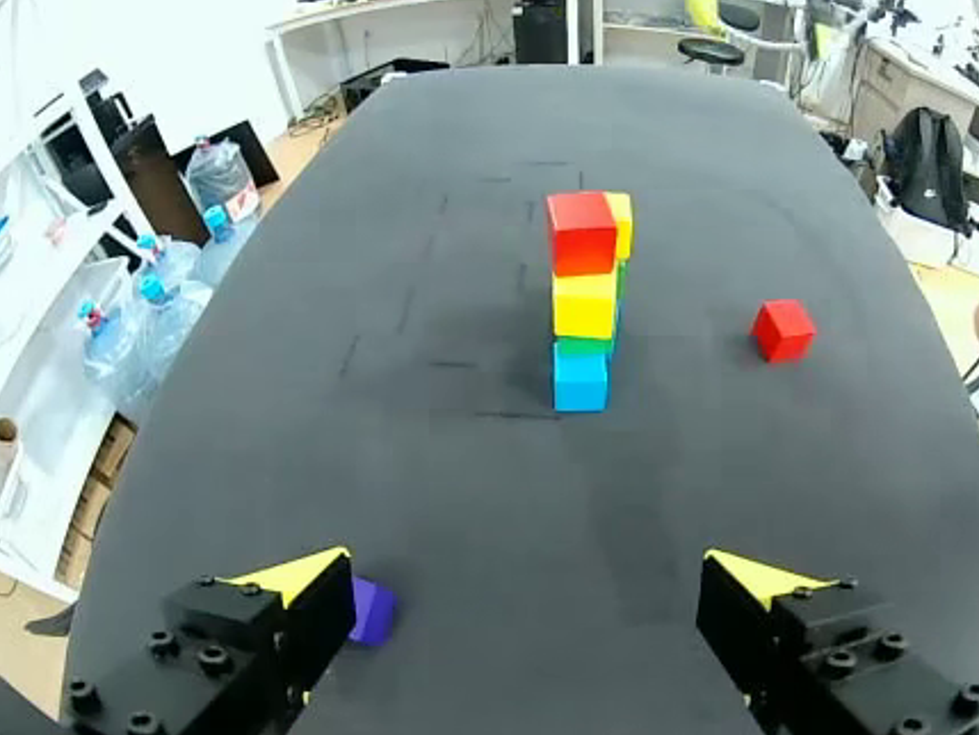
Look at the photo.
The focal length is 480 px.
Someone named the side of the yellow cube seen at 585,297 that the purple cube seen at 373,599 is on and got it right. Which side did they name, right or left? left
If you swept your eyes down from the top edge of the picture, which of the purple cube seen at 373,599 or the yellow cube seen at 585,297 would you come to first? the yellow cube
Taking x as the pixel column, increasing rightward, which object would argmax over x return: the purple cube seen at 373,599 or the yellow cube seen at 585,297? the yellow cube
